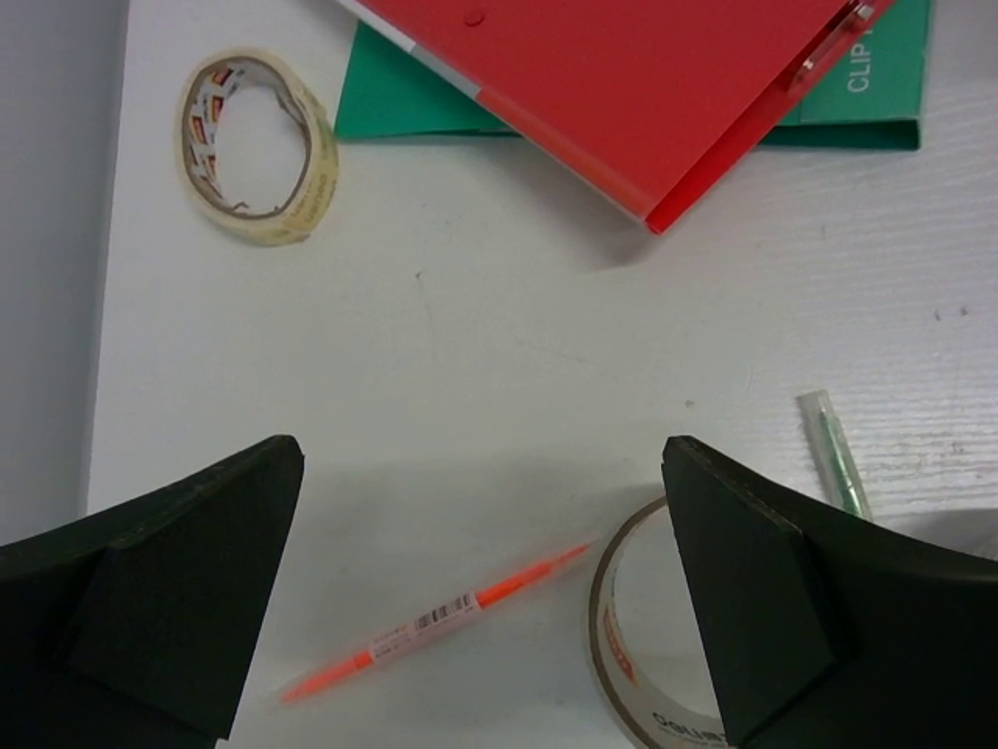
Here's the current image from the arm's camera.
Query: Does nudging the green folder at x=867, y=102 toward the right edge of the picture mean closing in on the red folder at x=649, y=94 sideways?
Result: no
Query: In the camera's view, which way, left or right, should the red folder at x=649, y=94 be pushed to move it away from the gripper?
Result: right
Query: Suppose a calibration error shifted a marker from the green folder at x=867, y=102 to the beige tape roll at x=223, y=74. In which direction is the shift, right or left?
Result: left
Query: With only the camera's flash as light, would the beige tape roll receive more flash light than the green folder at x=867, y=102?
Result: no
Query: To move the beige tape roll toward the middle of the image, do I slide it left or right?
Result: right
